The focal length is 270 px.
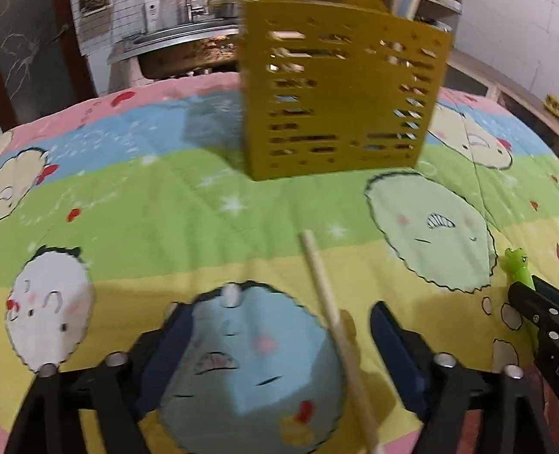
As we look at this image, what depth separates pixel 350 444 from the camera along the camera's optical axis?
0.09 meters

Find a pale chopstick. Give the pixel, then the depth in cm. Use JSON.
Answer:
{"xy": [342, 351], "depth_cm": 11.8}

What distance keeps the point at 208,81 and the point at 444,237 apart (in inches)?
12.99

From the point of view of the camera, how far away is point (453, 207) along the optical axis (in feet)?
0.61

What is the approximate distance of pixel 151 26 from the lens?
935mm

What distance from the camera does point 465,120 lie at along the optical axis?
29.0cm

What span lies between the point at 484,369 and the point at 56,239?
31.0cm

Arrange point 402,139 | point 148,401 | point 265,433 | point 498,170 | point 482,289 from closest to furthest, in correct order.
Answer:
point 148,401 < point 265,433 < point 482,289 < point 402,139 < point 498,170

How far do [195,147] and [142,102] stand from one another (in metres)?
0.15

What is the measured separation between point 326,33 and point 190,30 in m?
1.00

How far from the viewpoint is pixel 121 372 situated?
0.06 m

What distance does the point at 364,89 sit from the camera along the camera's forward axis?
0.16 meters

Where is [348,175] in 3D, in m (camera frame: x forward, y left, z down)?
(0.202, -0.054, -0.040)

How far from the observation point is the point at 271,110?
161 millimetres

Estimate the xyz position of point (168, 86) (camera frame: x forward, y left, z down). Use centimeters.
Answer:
(31.1, 15.3, -19.6)

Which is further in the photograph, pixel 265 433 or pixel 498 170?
pixel 498 170

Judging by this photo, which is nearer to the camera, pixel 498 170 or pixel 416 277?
pixel 416 277

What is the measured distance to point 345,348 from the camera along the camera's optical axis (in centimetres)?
11.8
